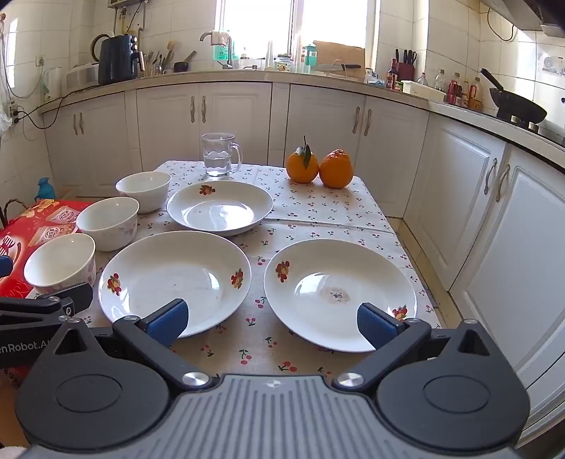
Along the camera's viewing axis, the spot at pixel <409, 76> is 1.303 meters out.
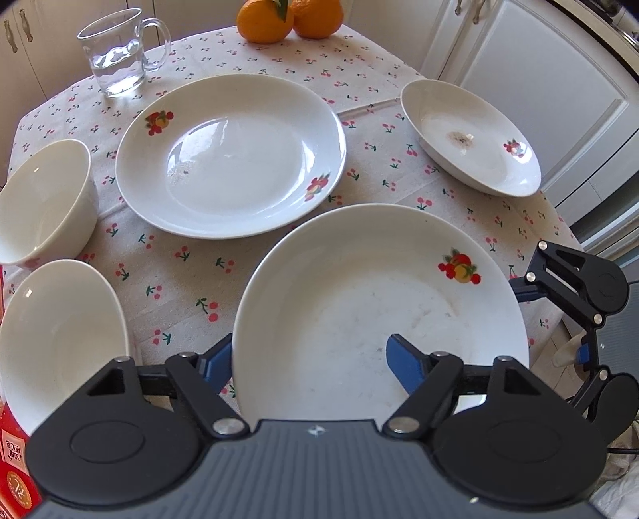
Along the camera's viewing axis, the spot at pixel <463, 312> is 0.178 meters out.
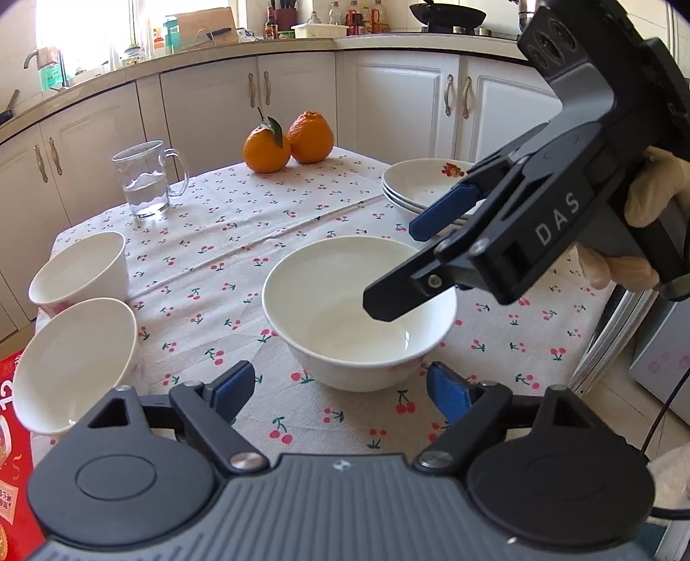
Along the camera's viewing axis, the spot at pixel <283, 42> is 0.954 meters out.
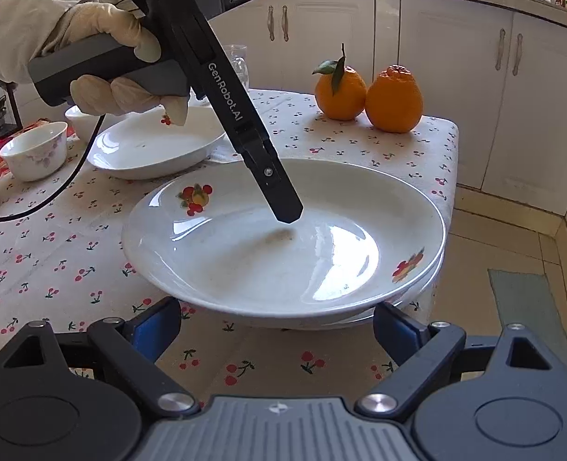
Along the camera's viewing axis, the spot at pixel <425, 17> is 0.901 meters out.
